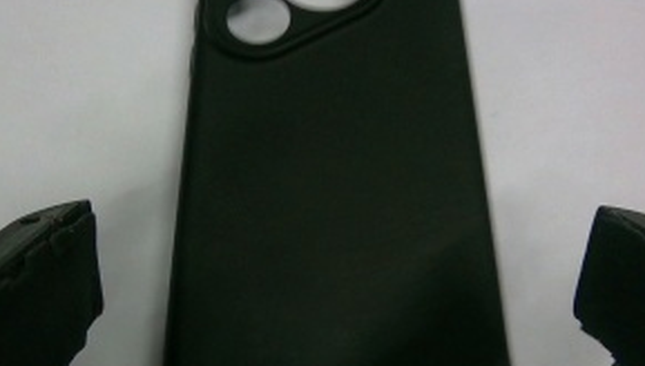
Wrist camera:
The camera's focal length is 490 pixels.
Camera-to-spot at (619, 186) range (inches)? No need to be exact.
Its depth is about 6 in.
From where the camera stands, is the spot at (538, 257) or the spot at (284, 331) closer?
The closer one is the spot at (284, 331).
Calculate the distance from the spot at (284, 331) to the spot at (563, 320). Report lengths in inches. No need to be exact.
About 3 in apart.
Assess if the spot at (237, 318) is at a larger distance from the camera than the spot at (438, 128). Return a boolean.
False
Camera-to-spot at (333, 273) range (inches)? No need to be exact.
It's roughly 5 in from the lens.
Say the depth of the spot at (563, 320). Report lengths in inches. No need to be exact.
Close to 5 in.
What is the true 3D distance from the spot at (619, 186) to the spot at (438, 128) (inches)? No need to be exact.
Around 2 in, point to point.
